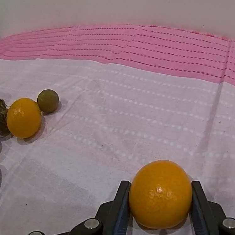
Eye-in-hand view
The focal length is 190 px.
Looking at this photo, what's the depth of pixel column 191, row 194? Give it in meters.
0.095m
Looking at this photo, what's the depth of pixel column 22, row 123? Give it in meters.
0.164m
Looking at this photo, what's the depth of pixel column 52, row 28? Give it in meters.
0.440m
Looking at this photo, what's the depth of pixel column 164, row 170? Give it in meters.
0.098m
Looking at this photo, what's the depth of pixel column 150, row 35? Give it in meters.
0.298m
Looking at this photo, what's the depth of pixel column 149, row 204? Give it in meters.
0.089m
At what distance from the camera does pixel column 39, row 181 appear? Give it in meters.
0.143m
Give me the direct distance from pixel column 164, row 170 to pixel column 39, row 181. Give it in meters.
0.103m
